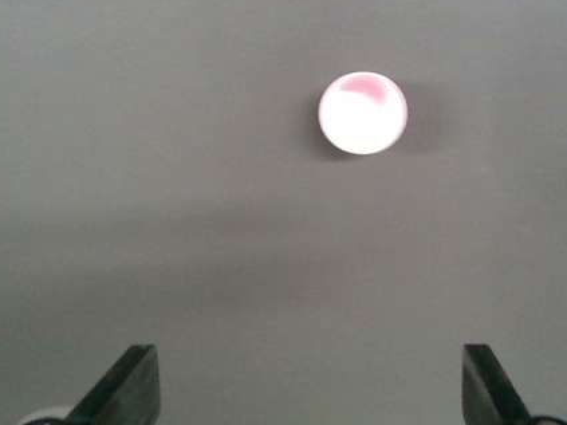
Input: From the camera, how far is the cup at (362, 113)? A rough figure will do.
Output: 21 in
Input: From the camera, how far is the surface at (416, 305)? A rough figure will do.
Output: 24 in
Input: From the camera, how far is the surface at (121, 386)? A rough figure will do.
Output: 5 in
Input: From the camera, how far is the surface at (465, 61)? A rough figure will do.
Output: 20 in
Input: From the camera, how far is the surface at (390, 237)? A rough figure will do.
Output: 23 in
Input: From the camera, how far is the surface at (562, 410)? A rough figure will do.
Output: 25 in
